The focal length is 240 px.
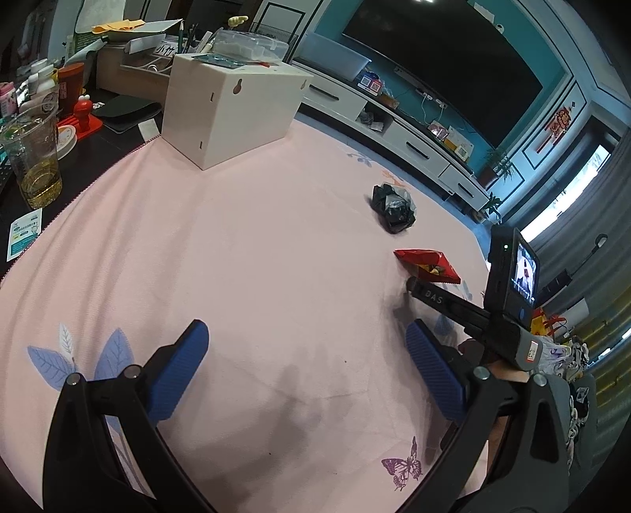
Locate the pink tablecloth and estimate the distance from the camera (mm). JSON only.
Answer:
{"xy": [237, 257], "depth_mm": 209}

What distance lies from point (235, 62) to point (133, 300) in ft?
0.825

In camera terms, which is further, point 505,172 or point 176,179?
point 505,172

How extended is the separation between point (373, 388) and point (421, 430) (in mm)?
82

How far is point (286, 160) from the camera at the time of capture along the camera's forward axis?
333mm

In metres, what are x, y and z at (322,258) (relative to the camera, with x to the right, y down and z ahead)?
(0.016, 0.004, 0.254)

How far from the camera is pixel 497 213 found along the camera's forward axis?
2.002 m

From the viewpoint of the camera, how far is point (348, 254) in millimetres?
275

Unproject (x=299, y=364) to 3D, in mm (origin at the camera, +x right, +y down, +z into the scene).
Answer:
(-6, 87, 178)

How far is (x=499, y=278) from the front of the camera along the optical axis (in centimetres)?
15.5

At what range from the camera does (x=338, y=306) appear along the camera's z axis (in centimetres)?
22.7

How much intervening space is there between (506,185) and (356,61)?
1997 millimetres

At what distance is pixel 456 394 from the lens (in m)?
0.060

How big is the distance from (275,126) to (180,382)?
0.347m

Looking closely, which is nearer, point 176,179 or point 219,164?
point 176,179

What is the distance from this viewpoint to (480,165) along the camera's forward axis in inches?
71.68

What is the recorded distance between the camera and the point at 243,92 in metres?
0.206

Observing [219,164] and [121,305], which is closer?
[121,305]
